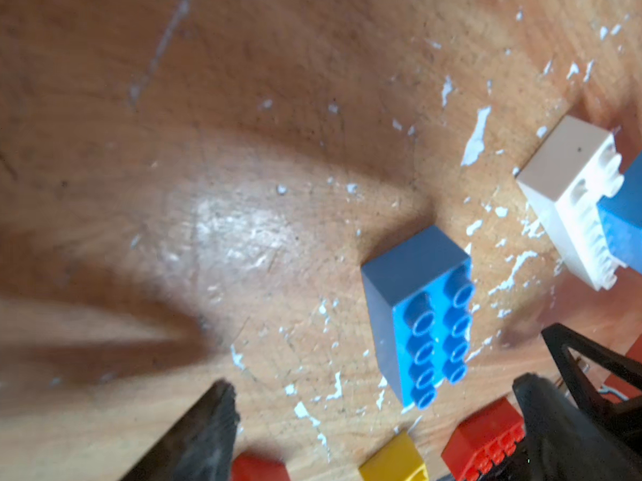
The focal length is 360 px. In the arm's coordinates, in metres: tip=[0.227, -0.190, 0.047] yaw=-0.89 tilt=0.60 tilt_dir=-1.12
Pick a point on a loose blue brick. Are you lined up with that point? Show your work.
Loose blue brick: pixel (426, 313)
Going straight down, the gripper lands at: (314, 315)
Error right in the picture ≈ 0.026 m
Error up in the picture ≈ 0.007 m
Picture right, in the arm's axes = (cos(yaw), sin(yaw)) = (cos(-0.89), sin(-0.89)) = (0.629, -0.777)
Picture up, in the arm's axes = (-sin(yaw), cos(yaw)) = (0.777, 0.629)
Move = error right * picture right + error up * picture up = 0.026 * (0.629, -0.777) + 0.007 * (0.777, 0.629) = (0.022, -0.016) m
Target = tip + move = (0.227, -0.190) + (0.022, -0.016) = (0.249, -0.206) m
Length of the move = sqrt(0.022^2 + (-0.016)^2) = 0.027 m
Lined up (within 0.02 m)? 0.027 >= 0.02, so no
